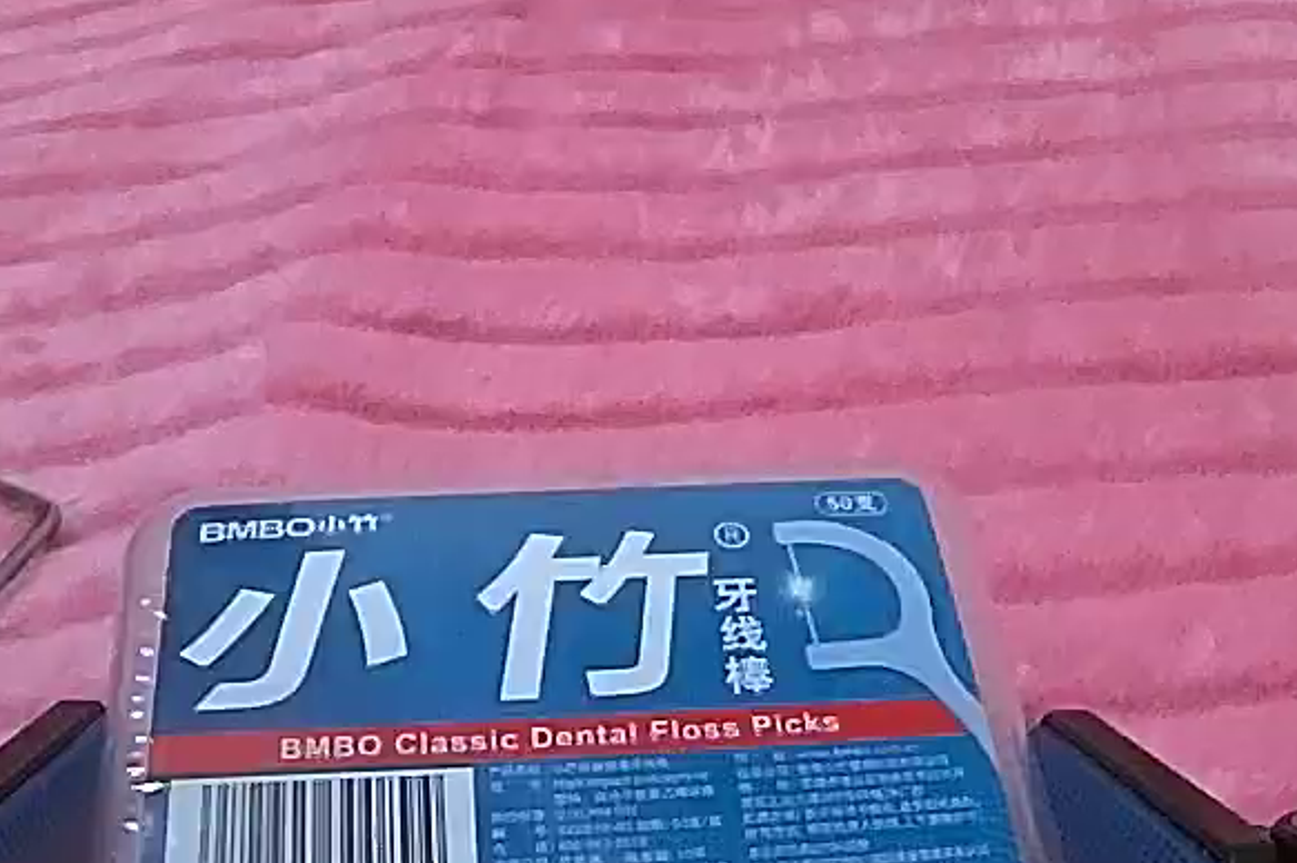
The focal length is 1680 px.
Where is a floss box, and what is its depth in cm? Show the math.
Location: (557, 757)
Edges: (107, 806), (1025, 772)
Size in the image = sqrt((1025 - 107)**2 + (806 - 772)**2) = 919 px
Real size ~ 7.0 cm
Distance from the camera = focal length * real size / size in the image = 1680 * 7.0 / 919 = 12.8 cm
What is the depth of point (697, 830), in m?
0.119
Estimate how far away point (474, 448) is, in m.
0.232
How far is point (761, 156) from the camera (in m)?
0.272
